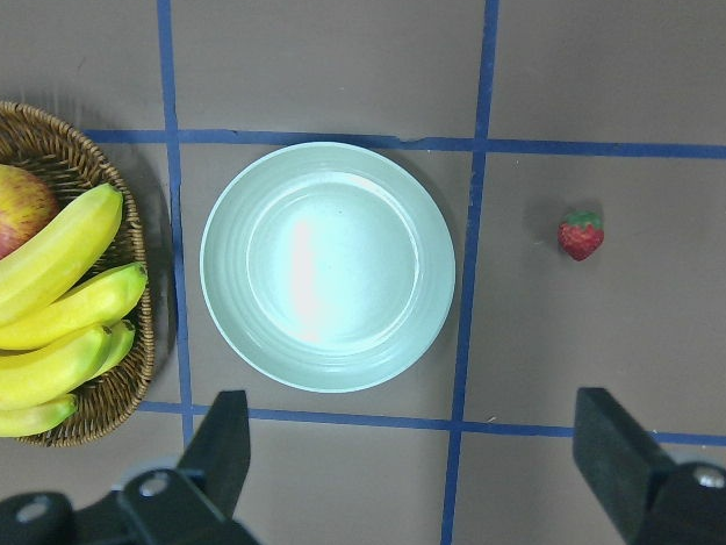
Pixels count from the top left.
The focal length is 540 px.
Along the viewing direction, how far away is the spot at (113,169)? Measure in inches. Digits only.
15.7

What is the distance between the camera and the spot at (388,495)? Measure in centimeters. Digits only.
49.3

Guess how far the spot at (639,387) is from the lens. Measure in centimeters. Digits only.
44.8

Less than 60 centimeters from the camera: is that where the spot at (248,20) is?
yes

